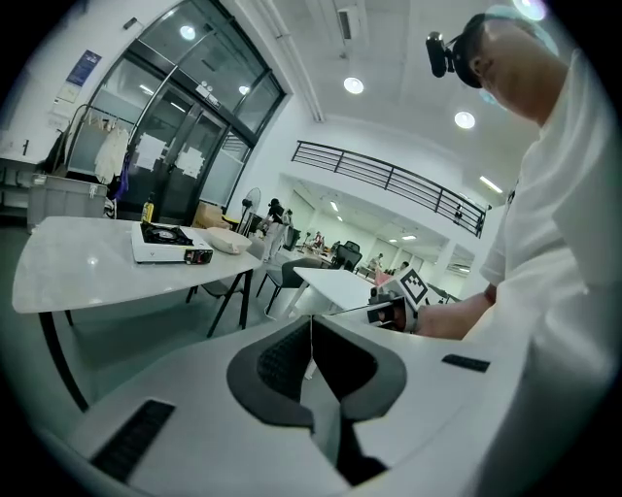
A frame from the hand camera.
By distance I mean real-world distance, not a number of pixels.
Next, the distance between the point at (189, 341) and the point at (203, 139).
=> Roughly 330 cm.
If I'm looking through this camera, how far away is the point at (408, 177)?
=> Its depth is about 332 cm.
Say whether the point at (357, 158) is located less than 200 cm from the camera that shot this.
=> No
